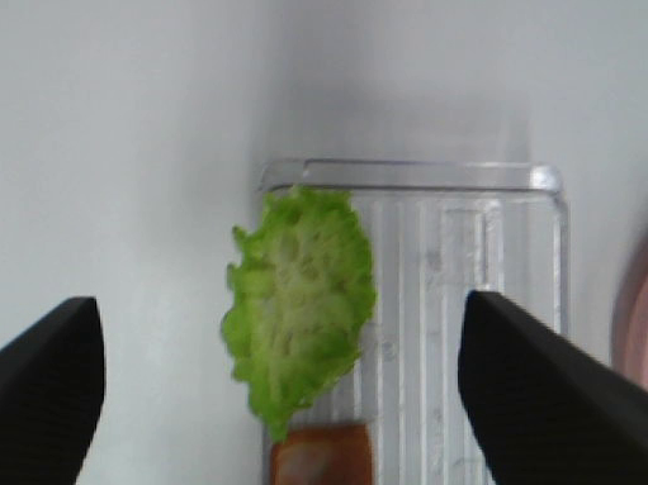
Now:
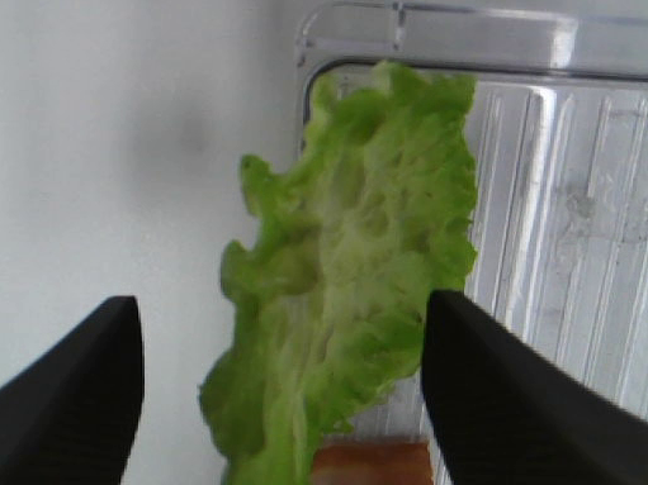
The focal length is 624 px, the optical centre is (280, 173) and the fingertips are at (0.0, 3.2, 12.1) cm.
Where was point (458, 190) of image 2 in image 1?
[361, 258]
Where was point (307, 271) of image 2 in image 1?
[270, 287]
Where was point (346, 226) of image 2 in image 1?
[292, 272]
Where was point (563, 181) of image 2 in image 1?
[423, 252]
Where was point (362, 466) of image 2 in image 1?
[323, 442]
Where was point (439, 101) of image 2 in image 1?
[333, 203]
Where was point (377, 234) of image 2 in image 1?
[313, 279]
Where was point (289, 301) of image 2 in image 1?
[262, 301]
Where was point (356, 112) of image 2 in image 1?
[286, 207]
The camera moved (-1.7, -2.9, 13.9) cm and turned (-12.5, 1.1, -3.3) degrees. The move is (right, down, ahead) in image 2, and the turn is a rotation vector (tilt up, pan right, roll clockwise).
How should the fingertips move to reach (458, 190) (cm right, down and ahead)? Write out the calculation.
In image 1: (361, 258)
Lens distortion: small
Corrected for the turn = (361, 258) rotated by (12.5, -1.1, 3.3) degrees = (347, 125)
Shift in x = 347 - 458 = -111 px
Pixels from centre = 347 - 280 = 67 px
Depth = (focal length * move right - pixels from centre * move ahead) / shift = (624 * (-1.7) - 67 * 13.9) / (-111) = (-1060.8 - 931.3) / (-111) = -1992.1 / (-111) = 17.9 cm
Right of the camera = (x - centre x) * depth / focal length = (458 - 280) * 17.9 / 624 = 5.1 cm
Down from the camera = (y - centre y) * depth / focal length = (190 - 173) * 17.9 / 624 = 0.5 cm
Offset = (right, down, depth) - fingertips = (5.1, 0.5, 17.9) - (0.0, 3.2, 12.1) = (5.1, -2.7, 5.8) cm
Between the fingers? no
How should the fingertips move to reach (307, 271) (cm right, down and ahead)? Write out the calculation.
In image 1: (270, 287)
Lens distortion: small
Corrected for the turn = (270, 287) rotated by (12.5, -1.1, 3.3) degrees = (256, 149)
Shift in y = 149 - 271 = -122 px
Pixels from centre = 149 - 173 = -24 px
Depth = (focal length * move down - pixels from centre * move ahead) / shift = (624 * (-2.9) - (-24) * 13.9) / (-122) = (-1809.6 - (-333.6)) / (-122) = -1476 / (-122) = 12.1 cm
Right of the camera = (x - centre x) * depth / focal length = (307 - 280) * 12.1 / 624 = 0.5 cm
Down from the camera = (y - centre y) * depth / focal length = (271 - 173) * 12.1 / 624 = 1.9 cm
Offset = (right, down, depth) - fingertips = (0.5, 1.9, 12.1) - (0.0, 3.2, 12.1) = (0.5, -1.3, 0.0) cm
Between the fingers? maybe
